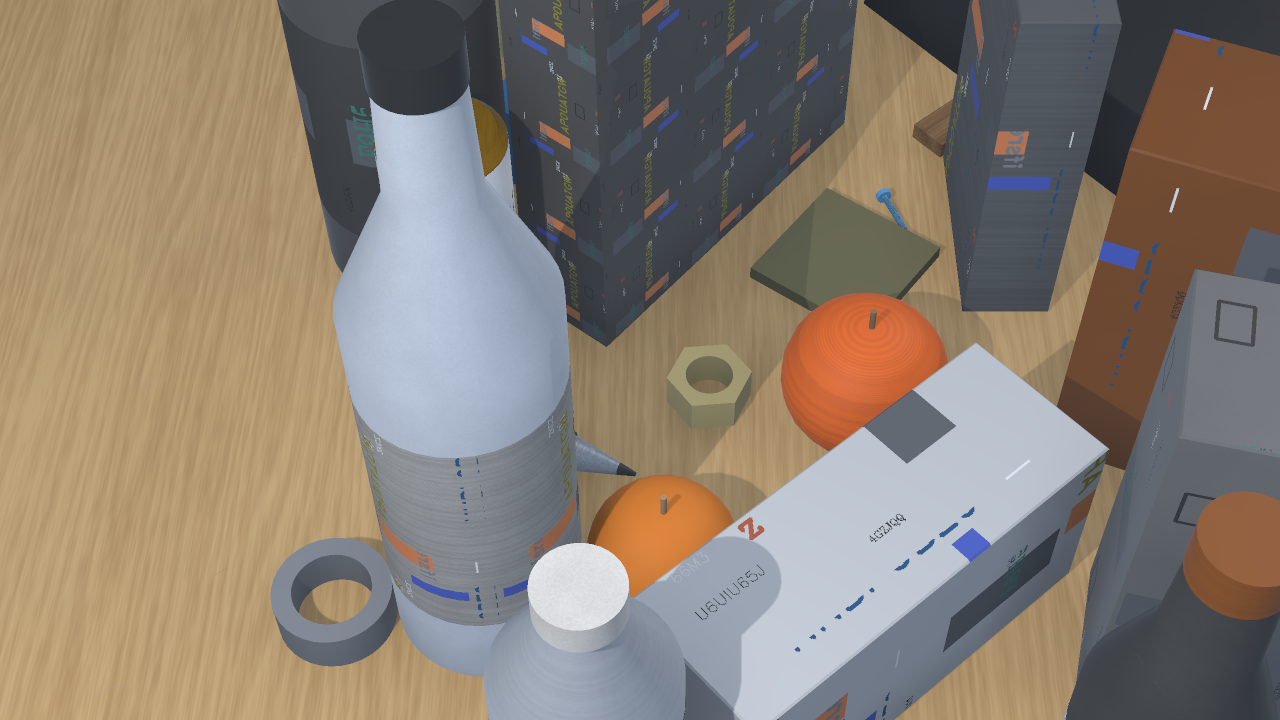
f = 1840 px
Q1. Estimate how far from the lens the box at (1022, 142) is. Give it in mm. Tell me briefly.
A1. That's 749 mm.

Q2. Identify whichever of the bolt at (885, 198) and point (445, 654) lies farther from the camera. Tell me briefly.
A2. That would be the bolt at (885, 198).

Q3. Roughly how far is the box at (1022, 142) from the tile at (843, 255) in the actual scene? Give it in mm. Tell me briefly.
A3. Just about 124 mm.

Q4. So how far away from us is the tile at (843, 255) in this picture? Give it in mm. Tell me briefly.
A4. Roughly 848 mm from the viewpoint.

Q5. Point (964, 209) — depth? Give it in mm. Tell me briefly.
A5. I'd say 829 mm.

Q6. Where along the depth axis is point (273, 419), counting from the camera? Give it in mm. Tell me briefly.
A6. It's roughly 802 mm from the lens.

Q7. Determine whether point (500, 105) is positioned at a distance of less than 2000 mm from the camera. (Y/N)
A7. Y

